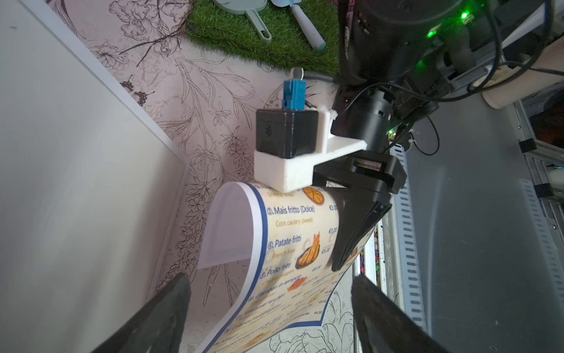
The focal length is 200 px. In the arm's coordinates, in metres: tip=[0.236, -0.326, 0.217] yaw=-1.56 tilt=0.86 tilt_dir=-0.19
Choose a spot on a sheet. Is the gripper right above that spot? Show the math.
Sheet: pixel (293, 239)
Where the gripper would land: (264, 280)
Offset right in the image ≈ 0.019 m
Offset up in the image ≈ 0.021 m
Image right, in the arm's axes = (cos(yaw), sin(yaw)) = (cos(-1.56), sin(-1.56)) = (0.011, -1.000)
Image up, in the arm's axes = (-sin(yaw), cos(yaw)) = (1.000, 0.011)
Move = offset right × image right + offset up × image up = 0.019 × (0.011, -1.000) + 0.021 × (1.000, 0.011) = (0.021, -0.019) m
Target = tip + move = (0.236, -0.326) + (0.021, -0.019) = (0.257, -0.345) m
Length of the move = √(0.021² + (-0.019)²) = 0.028 m
Lined up (within 0.02 m)? 0.028 ≥ 0.02, so no
